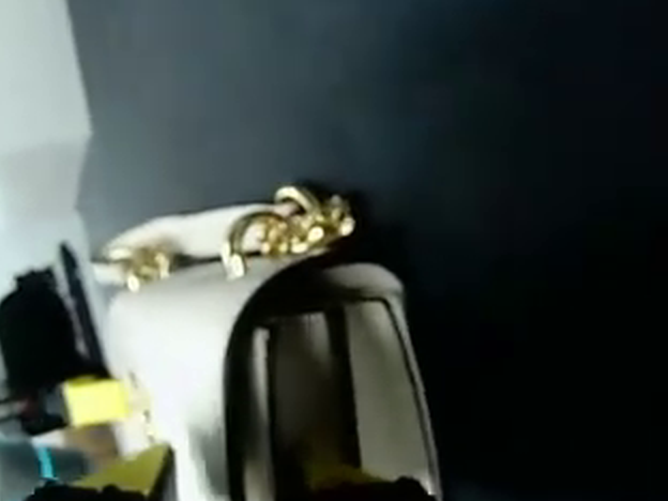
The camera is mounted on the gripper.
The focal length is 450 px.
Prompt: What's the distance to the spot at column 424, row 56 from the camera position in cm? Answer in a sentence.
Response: In this image, the depth of the spot at column 424, row 56 is roughly 9.0 cm.

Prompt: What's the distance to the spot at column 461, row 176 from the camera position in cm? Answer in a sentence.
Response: In this image, the depth of the spot at column 461, row 176 is roughly 9.2 cm.

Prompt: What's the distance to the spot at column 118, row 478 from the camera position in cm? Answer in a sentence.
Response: In this image, the depth of the spot at column 118, row 478 is roughly 8.0 cm.

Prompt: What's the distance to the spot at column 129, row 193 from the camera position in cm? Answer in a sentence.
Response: In this image, the depth of the spot at column 129, row 193 is roughly 32.0 cm.

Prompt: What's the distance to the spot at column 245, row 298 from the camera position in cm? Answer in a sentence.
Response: In this image, the depth of the spot at column 245, row 298 is roughly 9.9 cm.

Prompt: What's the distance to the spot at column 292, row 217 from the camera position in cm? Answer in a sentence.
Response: In this image, the depth of the spot at column 292, row 217 is roughly 12.6 cm.

